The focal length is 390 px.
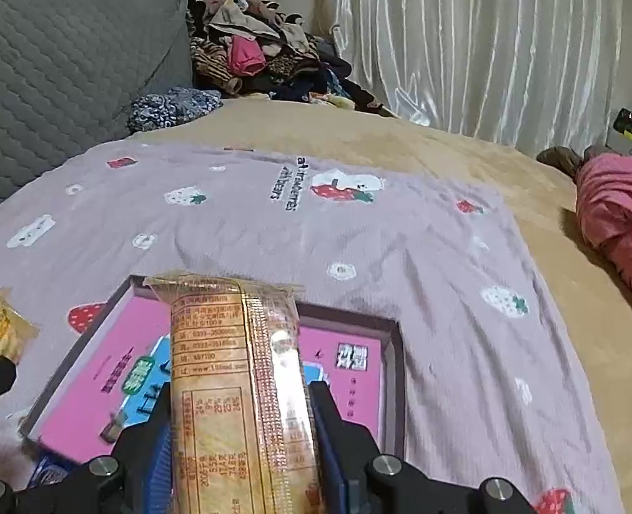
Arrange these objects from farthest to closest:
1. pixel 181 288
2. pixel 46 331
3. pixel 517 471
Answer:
pixel 46 331 > pixel 517 471 > pixel 181 288

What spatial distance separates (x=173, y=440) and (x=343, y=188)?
67.8 cm

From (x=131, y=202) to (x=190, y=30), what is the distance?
134.5 cm

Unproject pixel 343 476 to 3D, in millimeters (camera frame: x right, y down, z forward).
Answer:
(7, 46, 73)

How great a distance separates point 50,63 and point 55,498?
1070 mm

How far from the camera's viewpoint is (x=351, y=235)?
57.2 centimetres

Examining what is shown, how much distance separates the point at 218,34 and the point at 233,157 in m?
1.18

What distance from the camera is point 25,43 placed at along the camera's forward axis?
62.7cm

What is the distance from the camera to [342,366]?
0.37m

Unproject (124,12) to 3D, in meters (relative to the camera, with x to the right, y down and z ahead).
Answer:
(-0.604, -0.870, 1.008)

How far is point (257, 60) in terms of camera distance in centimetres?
155.3

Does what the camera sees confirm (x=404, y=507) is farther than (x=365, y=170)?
No

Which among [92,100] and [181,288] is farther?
[92,100]

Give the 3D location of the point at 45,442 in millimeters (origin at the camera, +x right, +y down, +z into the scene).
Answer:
(-226, 157, 239)

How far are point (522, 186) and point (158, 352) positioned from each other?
1.05 metres

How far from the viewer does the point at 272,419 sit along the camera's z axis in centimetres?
9.2

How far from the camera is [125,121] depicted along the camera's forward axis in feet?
3.52

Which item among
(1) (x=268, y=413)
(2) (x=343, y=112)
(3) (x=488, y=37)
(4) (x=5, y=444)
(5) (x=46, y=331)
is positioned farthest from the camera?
(3) (x=488, y=37)

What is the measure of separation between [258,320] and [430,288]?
16.05 inches

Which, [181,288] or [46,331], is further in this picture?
[46,331]

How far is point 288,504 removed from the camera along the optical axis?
0.08 m

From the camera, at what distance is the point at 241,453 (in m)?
0.08

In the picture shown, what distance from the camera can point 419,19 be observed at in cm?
201.1
